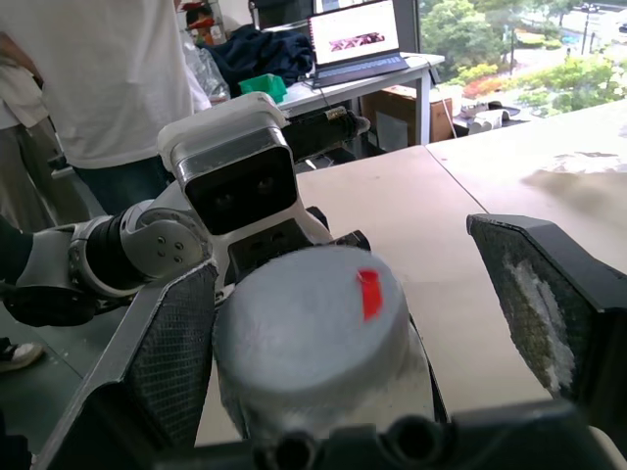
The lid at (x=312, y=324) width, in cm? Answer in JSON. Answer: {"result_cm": 4.6}
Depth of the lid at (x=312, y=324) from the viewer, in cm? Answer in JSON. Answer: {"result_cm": 8.5}
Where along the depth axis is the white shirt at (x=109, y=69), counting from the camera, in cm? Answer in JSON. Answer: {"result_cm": 91.8}
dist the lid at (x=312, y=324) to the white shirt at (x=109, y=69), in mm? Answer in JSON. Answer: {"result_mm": 1048}
